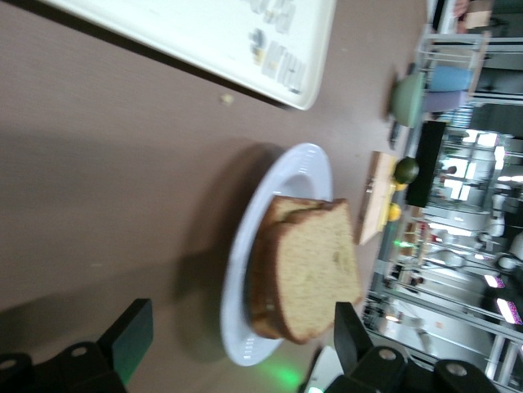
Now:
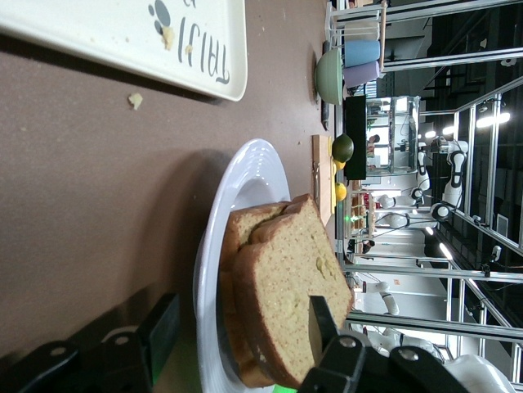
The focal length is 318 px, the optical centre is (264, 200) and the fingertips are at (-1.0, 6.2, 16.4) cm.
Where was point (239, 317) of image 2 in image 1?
[261, 276]
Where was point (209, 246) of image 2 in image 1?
[251, 214]
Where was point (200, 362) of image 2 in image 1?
[222, 298]
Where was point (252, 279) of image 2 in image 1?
[275, 246]
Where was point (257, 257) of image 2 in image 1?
[284, 232]
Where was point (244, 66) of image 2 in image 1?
[317, 81]
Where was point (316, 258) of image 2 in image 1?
[335, 251]
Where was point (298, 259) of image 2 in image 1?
[319, 246]
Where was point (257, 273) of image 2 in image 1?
[280, 243]
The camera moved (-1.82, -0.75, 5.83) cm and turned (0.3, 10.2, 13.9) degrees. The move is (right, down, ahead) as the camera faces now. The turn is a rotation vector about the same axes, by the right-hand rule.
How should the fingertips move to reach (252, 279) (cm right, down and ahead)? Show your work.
Same point in image 1: (275, 246)
Lens distortion: small
With the camera's turn undone = (275, 246) rotated by (-0.3, -10.2, -13.9) degrees = (230, 251)
Parallax in y = 251 − 279 = -28 px
Pixels from centre = 251 − 200 = 51 px
Depth = (focal length × move down − pixels from centre × move ahead) ÷ parallax = (318 × (-0.75) − 51 × 5.83) ÷ (-28) = (-238.5 − 297.33) ÷ (-28) = -535.83 ÷ (-28) = 19.1 cm
Right of the camera = (x − centre x) × depth ÷ focal length = (252 − 264) × 19.1 ÷ 318 = -0.7 cm
Down from the camera = (y − centre y) × depth ÷ focal length = (279 − 200) × 19.1 ÷ 318 = 4.7 cm
Offset = (right, down, depth) − fingertips = (-0.7, 4.7, 19.1) − (-1.0, 6.2, 16.4) = (0.3, -1.5, 2.7) cm
Between the fingers? no
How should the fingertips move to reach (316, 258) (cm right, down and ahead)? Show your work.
Same point in image 1: (335, 251)
Lens distortion: small
With the camera's turn undone = (335, 251) rotated by (-0.3, -10.2, -13.9) degrees = (288, 240)
Parallax in x = 288 − 316 = -28 px
Pixels from centre = 288 − 264 = 24 px
Depth = (focal length × move right − pixels from centre × move ahead) ÷ parallax = (318 × (-1.82) − 24 × 5.83) ÷ (-28) = (-578.76 − 139.92) ÷ (-28) = -718.68 ÷ (-28) = 25.7 cm
Right of the camera = (x − centre x) × depth ÷ focal length = (316 − 264) × 25.7 ÷ 318 = 4.2 cm
Down from the camera = (y − centre y) × depth ÷ focal length = (258 − 200) × 25.7 ÷ 318 = 4.7 cm
Offset = (right, down, depth) − fingertips = (4.2, 4.7, 25.7) − (-1.0, 6.2, 16.4) = (5.2, -1.5, 9.3) cm
Between the fingers? no
